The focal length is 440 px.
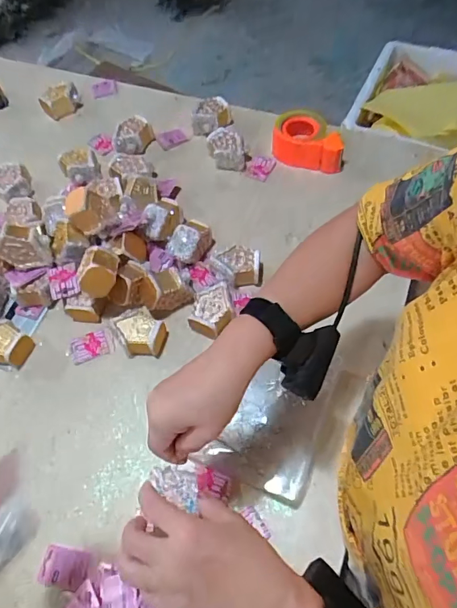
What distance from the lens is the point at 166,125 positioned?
0.99 meters

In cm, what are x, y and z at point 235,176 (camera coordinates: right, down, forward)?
(1.4, -25.4, 89.2)

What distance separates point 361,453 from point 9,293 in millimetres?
611

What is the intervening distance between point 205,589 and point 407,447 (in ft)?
0.61

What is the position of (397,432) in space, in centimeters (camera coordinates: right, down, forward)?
(12.8, 9.8, 33.6)

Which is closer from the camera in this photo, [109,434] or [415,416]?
[415,416]

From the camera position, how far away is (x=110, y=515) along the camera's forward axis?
0.59 metres

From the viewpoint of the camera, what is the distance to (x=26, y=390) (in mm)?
683

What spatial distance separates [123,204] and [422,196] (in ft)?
1.89

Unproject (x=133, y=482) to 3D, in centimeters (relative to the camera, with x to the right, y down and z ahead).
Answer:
(-13.3, 24.9, 61.6)

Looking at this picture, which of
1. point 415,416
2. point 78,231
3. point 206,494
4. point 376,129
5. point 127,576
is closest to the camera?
point 415,416

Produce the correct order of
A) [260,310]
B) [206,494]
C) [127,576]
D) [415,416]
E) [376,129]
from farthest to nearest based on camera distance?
[376,129] > [206,494] > [260,310] > [127,576] > [415,416]

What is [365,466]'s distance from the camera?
385 millimetres

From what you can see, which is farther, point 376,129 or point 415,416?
point 376,129

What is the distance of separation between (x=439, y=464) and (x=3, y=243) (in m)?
0.66

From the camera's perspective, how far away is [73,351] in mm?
708

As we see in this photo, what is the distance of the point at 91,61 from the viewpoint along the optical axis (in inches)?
92.21

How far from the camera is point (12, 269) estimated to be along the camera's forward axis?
728mm

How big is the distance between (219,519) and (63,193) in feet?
2.34

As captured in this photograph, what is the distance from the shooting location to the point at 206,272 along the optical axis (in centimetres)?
75.9

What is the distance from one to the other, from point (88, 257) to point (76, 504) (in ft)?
1.17

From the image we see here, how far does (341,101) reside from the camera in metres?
2.34

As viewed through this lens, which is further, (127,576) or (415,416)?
(127,576)
